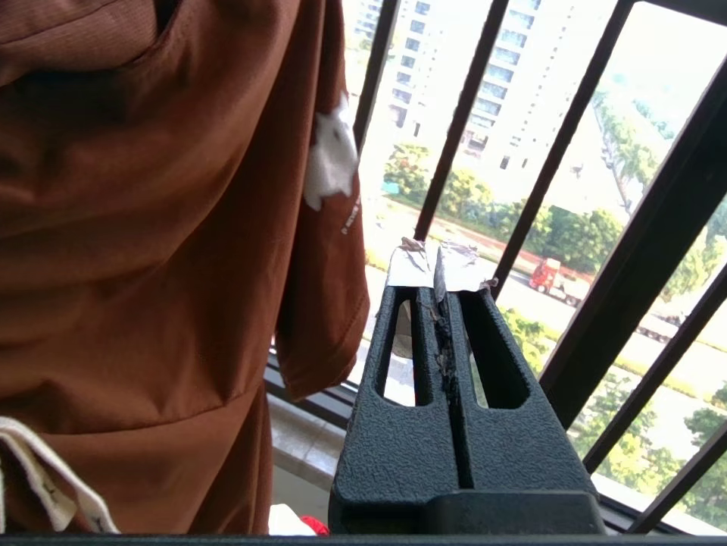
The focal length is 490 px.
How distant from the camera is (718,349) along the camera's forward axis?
0.615 metres

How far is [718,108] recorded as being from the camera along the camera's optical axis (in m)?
0.502

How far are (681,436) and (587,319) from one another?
0.757 ft

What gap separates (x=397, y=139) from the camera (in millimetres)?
677

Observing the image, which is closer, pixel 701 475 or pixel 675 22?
pixel 675 22

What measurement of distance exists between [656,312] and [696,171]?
19.3cm

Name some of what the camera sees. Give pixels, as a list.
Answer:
- cloth (92,227)

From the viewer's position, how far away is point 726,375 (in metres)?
0.615

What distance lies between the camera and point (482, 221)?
676 millimetres

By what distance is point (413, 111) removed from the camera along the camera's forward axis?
0.648 meters

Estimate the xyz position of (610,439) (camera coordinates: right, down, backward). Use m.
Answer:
(0.378, 0.254, -0.720)

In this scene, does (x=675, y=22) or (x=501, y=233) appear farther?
(x=501, y=233)

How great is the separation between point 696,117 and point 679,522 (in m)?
0.615

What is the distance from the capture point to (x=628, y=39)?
506mm

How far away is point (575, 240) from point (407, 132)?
26.7 cm

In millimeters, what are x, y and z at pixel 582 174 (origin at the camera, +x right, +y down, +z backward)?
(269, -121, -584)

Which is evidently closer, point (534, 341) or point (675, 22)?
point (675, 22)

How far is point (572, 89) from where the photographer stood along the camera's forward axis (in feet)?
1.795
